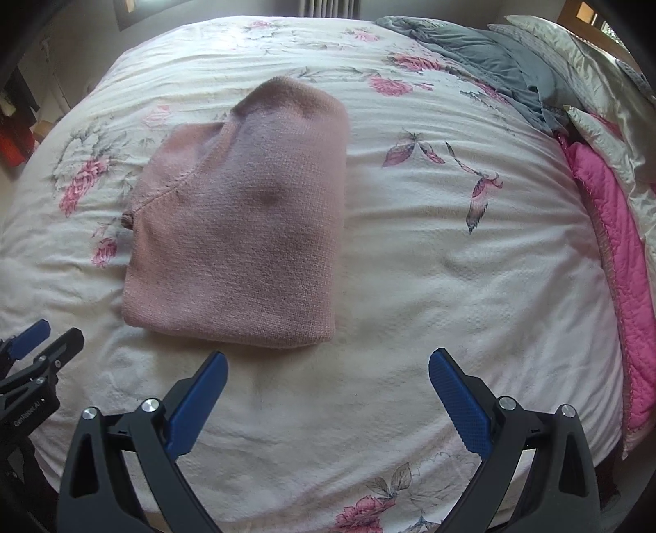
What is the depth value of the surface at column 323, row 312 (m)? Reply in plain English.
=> The surface at column 323, row 312 appears at a camera distance of 0.200 metres.
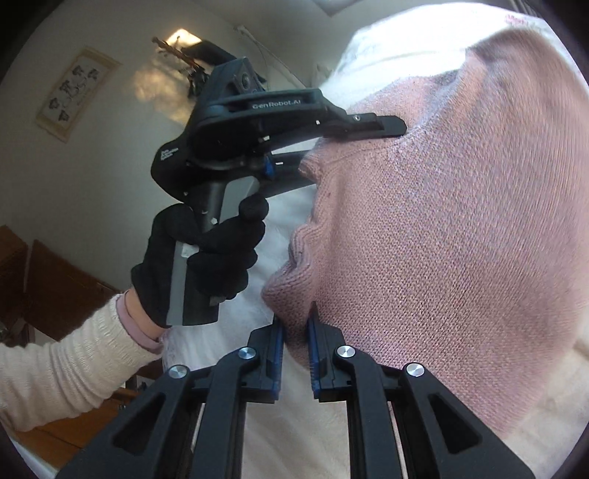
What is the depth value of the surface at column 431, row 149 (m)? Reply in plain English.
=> The surface at column 431, row 149 appears at a camera distance of 0.150 metres.
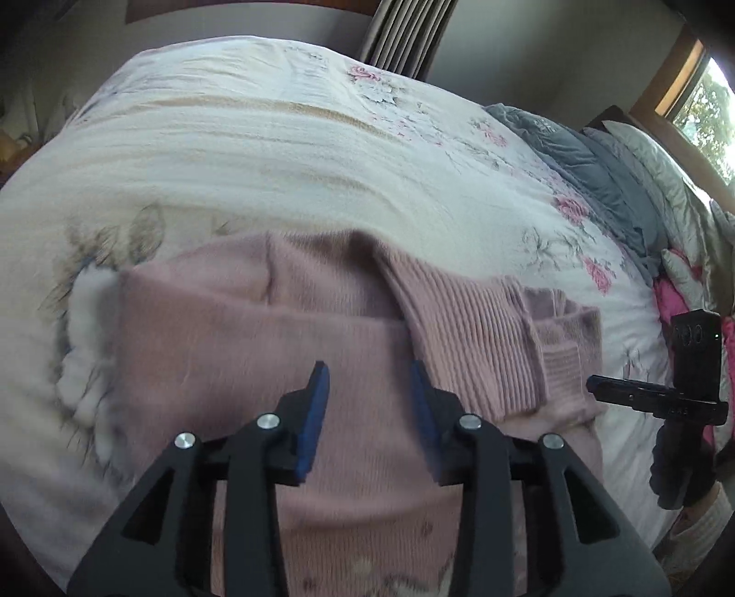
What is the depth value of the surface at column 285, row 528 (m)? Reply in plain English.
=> The surface at column 285, row 528 appears at a camera distance of 0.105 metres.
